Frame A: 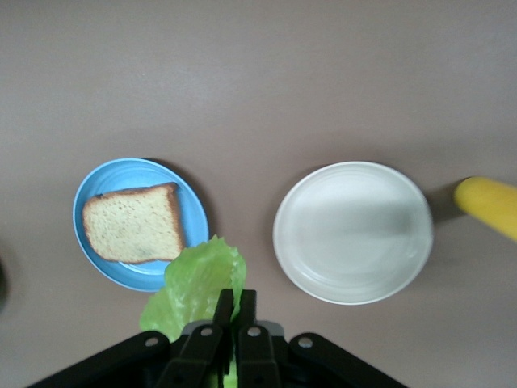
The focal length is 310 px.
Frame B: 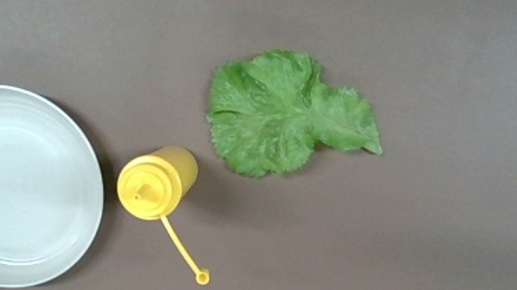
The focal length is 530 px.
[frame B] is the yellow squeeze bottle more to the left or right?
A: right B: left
B

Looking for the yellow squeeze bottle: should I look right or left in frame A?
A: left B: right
B

